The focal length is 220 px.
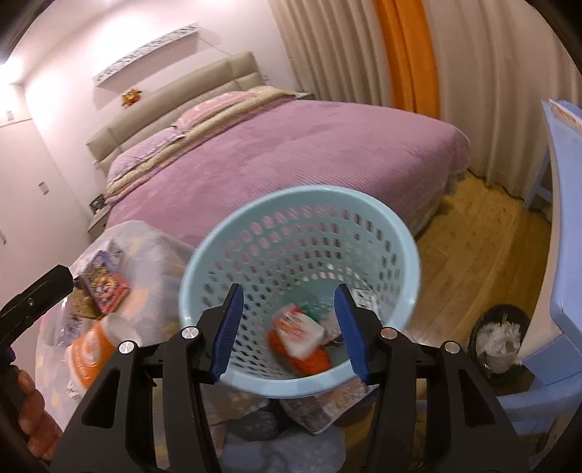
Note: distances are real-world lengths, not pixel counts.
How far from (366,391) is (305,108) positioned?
5.038 feet

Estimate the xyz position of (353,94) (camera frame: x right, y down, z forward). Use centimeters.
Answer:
(56.5, -130.5, 170.7)

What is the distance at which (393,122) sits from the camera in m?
0.840

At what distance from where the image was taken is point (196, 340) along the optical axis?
71 millimetres

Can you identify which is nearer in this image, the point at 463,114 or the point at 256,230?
the point at 256,230

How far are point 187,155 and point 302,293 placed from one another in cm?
136.5

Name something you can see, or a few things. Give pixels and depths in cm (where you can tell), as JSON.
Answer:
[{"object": "light blue perforated basket", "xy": [204, 269], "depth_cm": 28.0}, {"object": "blue desk", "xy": [564, 218]}, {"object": "clear plastic bag", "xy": [146, 240]}, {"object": "purple cover", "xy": [291, 153], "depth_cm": 83.6}]

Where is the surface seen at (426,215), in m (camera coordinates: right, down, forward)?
(0.604, -0.093, 0.871)

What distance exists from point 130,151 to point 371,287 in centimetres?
187.5

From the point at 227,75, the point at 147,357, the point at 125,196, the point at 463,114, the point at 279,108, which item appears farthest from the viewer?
the point at 227,75

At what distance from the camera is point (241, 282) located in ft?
1.138

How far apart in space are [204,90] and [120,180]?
119.3 cm

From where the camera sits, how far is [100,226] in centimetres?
162.0

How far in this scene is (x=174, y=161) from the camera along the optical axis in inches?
55.01

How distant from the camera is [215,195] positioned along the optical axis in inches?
30.45

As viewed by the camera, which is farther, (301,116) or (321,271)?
(301,116)

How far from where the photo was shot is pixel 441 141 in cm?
70.3

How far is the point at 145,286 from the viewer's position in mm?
254
